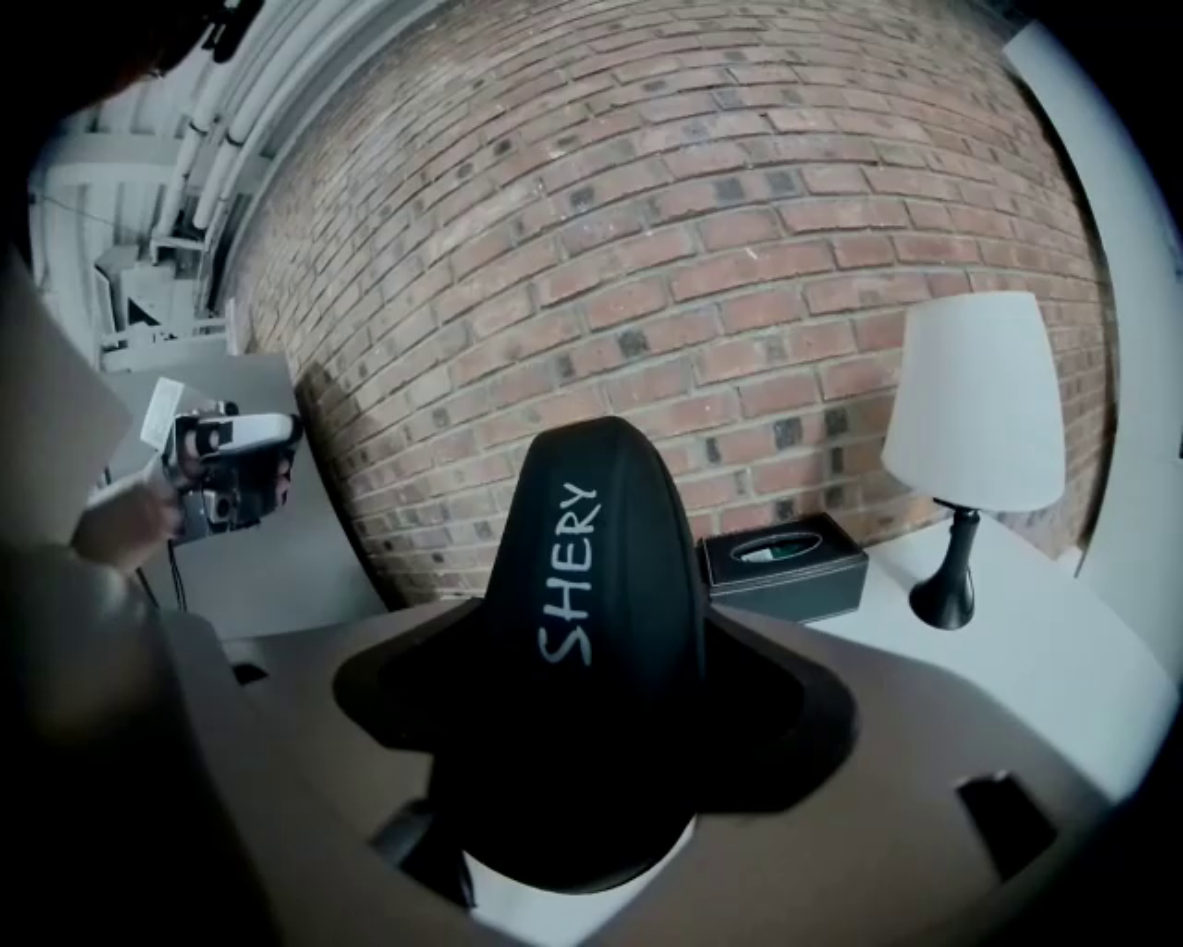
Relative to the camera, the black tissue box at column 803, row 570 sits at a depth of 28 centimeters.
